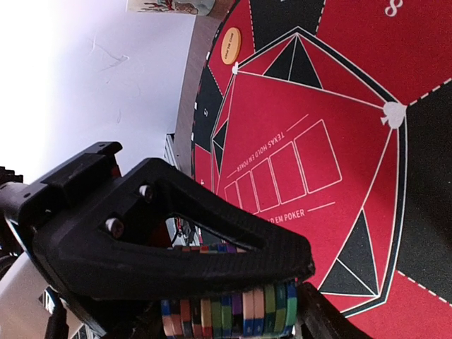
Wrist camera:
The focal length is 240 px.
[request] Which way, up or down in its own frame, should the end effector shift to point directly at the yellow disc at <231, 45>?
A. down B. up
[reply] B
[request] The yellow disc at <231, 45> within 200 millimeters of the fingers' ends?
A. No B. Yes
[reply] A
